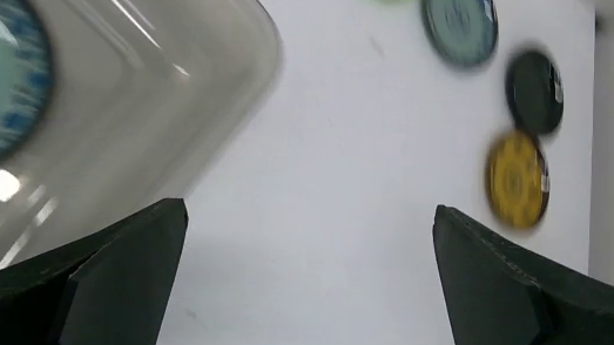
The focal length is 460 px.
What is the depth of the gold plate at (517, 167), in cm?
67.6
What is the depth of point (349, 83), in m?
0.493
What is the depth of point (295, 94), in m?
0.449
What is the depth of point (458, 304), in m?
0.121
